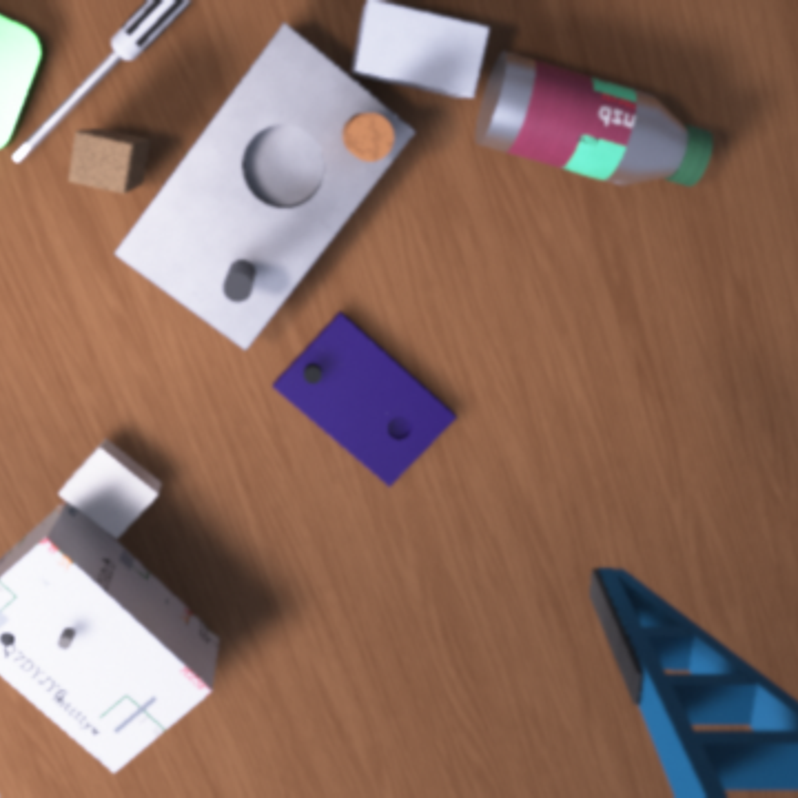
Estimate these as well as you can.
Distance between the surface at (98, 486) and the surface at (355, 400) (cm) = 15.1 centimetres
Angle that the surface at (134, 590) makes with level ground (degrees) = 90°
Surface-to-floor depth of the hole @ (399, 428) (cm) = 0.6 centimetres
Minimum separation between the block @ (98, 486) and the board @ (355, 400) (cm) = 8.7 centimetres
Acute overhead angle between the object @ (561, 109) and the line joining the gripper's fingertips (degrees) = 14°
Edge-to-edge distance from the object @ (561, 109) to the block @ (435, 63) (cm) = 1.2 centimetres
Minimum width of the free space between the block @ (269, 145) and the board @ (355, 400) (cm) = 2.8 centimetres
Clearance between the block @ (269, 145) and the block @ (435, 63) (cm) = 0.4 centimetres
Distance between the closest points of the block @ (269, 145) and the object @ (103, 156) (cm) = 1.1 centimetres
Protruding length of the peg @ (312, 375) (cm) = 0.9 centimetres
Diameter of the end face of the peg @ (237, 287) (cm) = 1.4 centimetres
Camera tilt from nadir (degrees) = 17°
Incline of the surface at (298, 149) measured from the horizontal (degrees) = 0°
